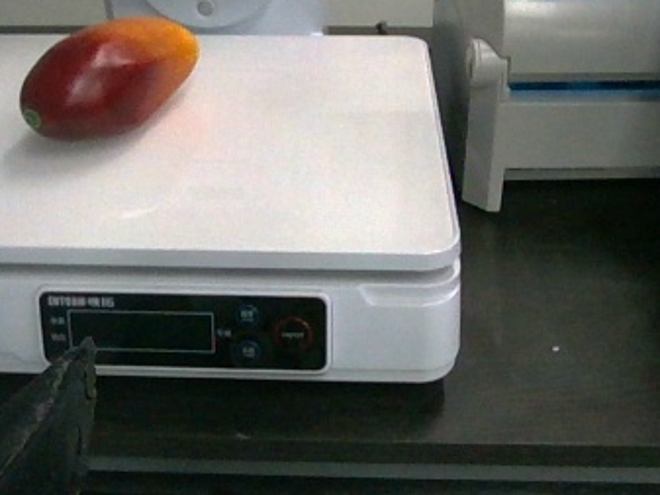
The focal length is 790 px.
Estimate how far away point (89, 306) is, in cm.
36.0
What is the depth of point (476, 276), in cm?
48.2
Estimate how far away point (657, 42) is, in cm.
47.7
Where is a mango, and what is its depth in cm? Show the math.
Position in the image: (108, 79)
Edge pixels: (90, 28), (130, 130)
Apparent span = sqrt((130 - 90)^2 + (130 - 28)^2) = 110 px
Real span ≈ 6.0 cm
Depth = focal length * real span / apparent span = 790 * 6.0 / 110 = 43.1 cm
